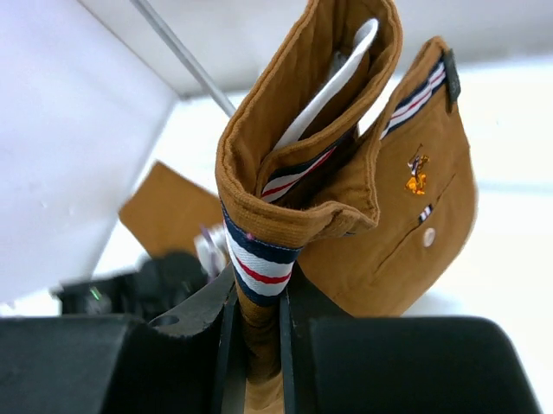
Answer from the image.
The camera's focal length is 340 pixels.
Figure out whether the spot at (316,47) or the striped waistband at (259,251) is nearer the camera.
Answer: The striped waistband at (259,251).
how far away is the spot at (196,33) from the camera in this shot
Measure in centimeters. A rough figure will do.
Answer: ~79 cm.
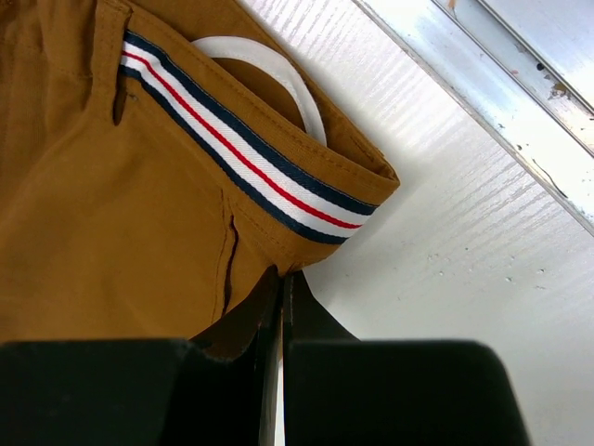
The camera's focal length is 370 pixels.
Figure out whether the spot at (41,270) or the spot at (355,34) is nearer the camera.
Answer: The spot at (355,34).
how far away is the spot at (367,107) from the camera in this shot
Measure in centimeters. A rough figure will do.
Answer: ~14 cm.
